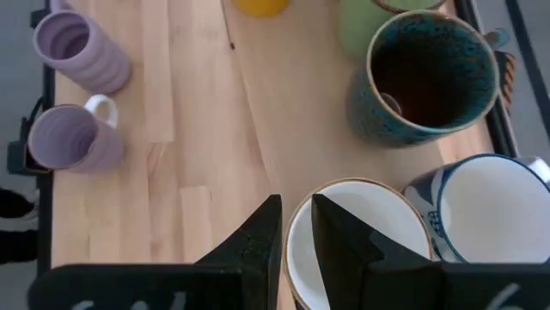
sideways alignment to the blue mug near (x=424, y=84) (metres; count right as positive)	0.136
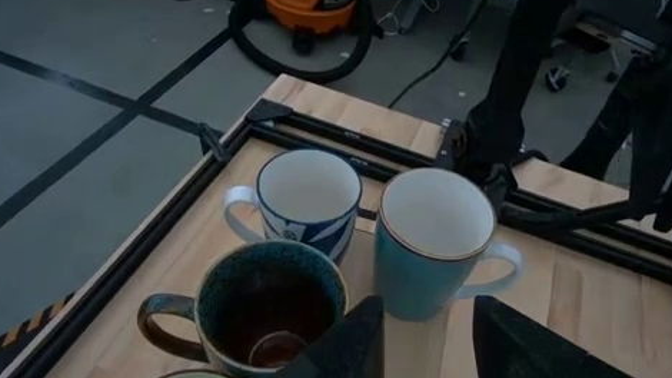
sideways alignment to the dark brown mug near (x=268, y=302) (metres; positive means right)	-0.110
